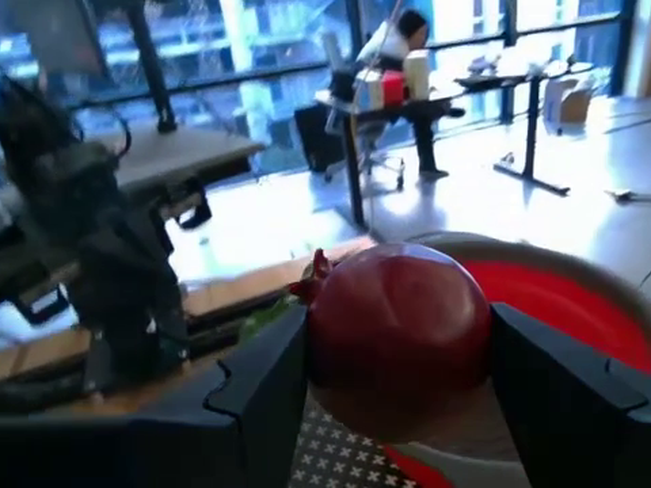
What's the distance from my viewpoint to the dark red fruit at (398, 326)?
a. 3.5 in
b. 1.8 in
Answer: a
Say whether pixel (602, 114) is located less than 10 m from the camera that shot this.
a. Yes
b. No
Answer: a
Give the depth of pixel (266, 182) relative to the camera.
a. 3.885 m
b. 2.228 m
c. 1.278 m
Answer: a
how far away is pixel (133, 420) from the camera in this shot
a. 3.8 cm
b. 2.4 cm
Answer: a
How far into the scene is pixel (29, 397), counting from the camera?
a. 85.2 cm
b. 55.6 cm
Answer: b
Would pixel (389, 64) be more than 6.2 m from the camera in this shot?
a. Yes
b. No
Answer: b
